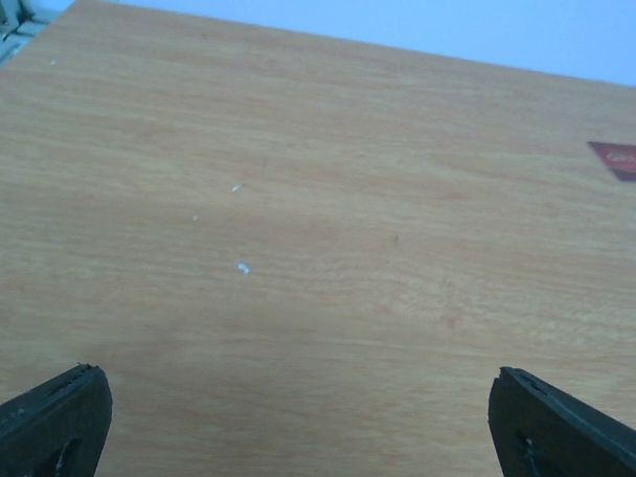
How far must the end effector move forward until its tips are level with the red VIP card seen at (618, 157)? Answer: 272 millimeters
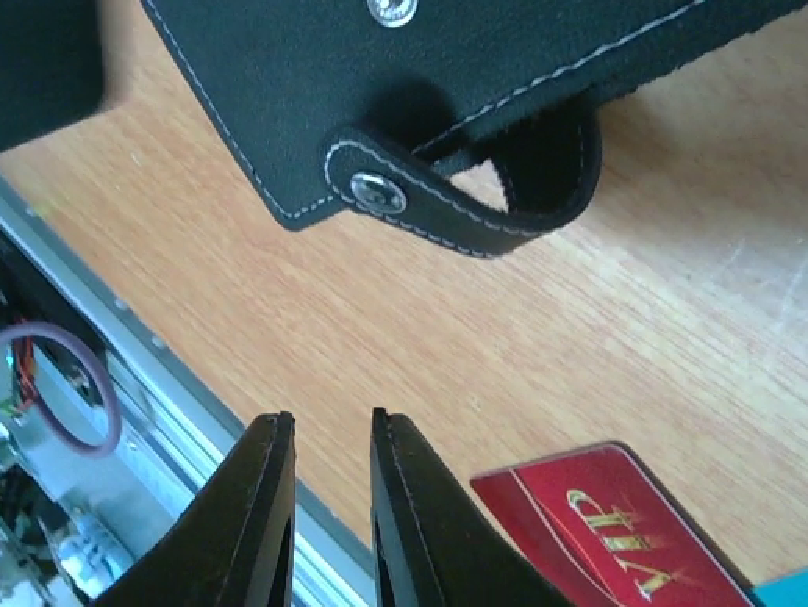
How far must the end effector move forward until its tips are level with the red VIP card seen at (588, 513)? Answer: 26 millimeters
